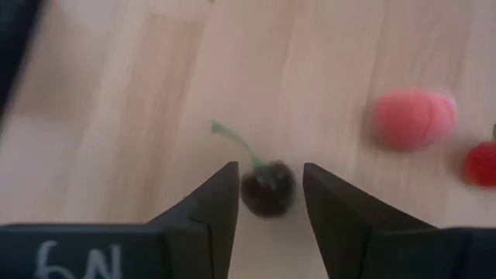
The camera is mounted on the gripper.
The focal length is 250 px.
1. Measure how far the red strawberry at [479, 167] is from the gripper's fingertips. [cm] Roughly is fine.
10
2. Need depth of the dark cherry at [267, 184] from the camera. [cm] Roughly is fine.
10
